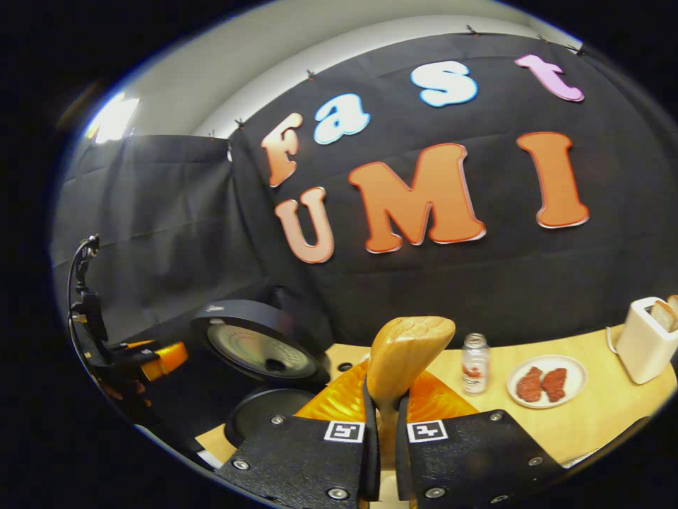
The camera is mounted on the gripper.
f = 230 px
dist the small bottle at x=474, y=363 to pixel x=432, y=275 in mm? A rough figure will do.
about 351 mm
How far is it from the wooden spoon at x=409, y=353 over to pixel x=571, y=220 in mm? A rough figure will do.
about 681 mm
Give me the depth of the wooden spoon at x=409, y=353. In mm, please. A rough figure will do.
about 80 mm
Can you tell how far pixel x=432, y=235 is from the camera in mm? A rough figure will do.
about 615 mm
